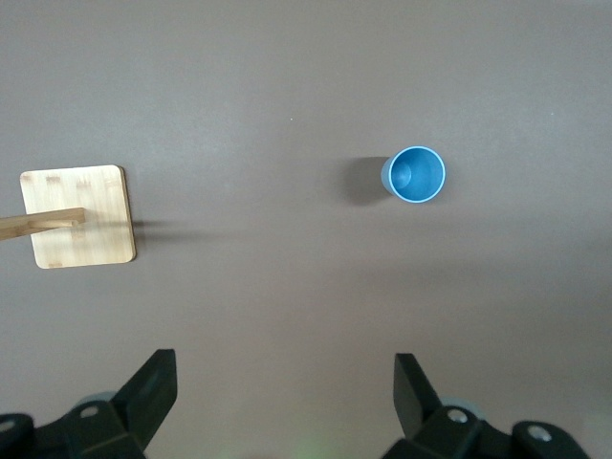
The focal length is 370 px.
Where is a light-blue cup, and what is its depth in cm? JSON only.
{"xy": [413, 174], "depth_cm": 60.0}
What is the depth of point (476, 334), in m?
0.669
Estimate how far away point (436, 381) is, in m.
0.680
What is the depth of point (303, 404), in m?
0.677
